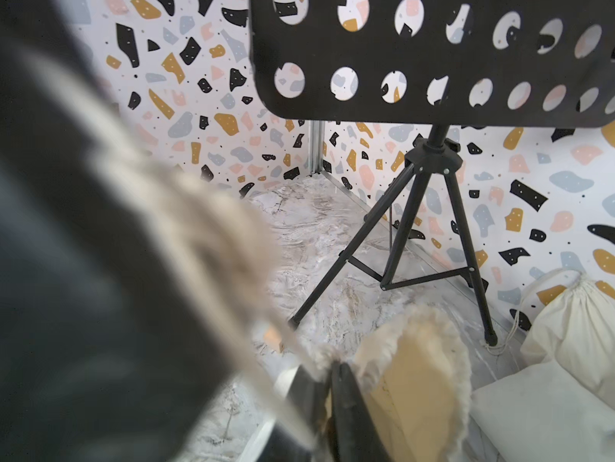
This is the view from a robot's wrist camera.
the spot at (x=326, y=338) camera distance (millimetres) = 426
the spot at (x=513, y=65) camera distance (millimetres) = 208
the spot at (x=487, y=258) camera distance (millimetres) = 467
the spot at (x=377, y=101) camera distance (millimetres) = 211
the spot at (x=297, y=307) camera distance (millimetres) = 463
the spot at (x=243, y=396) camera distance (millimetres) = 368
